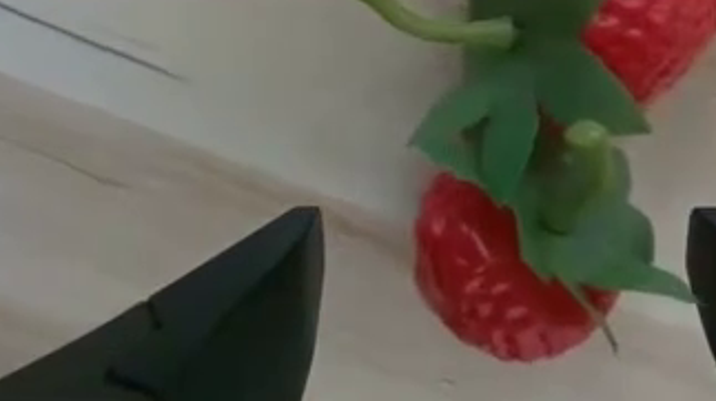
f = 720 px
Query: how long the red strawberry at (508, 313) is?
Result: approximately 2.8 centimetres
